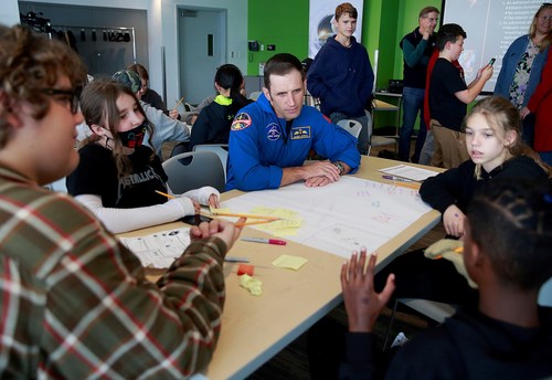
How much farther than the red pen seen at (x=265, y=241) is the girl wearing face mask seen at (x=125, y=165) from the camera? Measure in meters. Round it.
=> 0.3
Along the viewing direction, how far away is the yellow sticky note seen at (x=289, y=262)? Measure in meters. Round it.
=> 1.8
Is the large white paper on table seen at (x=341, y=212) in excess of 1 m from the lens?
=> yes
